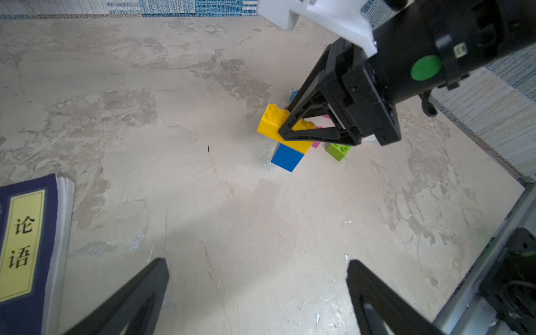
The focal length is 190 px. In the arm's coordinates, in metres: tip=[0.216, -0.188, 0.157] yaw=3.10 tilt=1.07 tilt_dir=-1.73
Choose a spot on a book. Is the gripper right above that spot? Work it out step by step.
Book: at (36, 203)
Where the gripper would land: (233, 284)
Gap right in the picture: about -0.206 m
Gap up in the picture: about 0.062 m
Picture right, in the arm's axes = (cos(yaw), sin(yaw)) = (cos(3.10), sin(3.10)) = (-0.999, 0.042)
Picture up, in the arm's axes = (-sin(yaw), cos(yaw)) = (-0.042, -0.999)
Move = gap right * picture right + gap up * picture up = -0.206 * (-0.999, 0.042) + 0.062 * (-0.042, -0.999) = (0.203, -0.071) m
New position = tip + move = (0.216, -0.188) + (0.203, -0.071) = (0.419, -0.259) m
Length of the move = sqrt(0.203^2 + (-0.071)^2) = 0.215 m
Lined up (within 0.02 m)? 0.215 >= 0.02, so no
